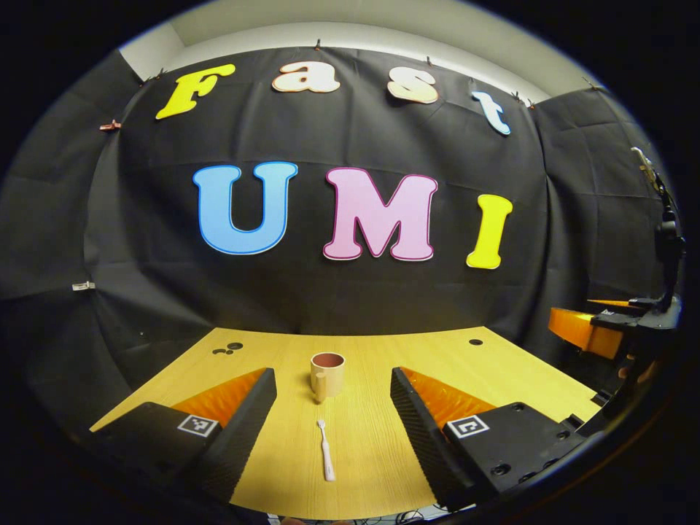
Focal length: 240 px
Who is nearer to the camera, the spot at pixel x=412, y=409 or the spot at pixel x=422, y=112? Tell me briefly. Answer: It looks like the spot at pixel x=412, y=409 is nearer.
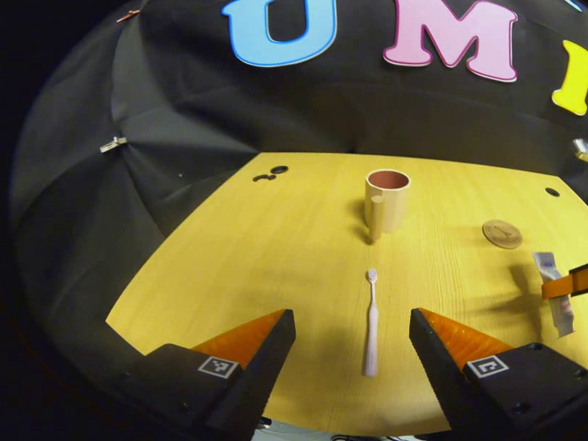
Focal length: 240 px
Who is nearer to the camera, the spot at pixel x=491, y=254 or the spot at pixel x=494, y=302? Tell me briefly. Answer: It looks like the spot at pixel x=494, y=302 is nearer.
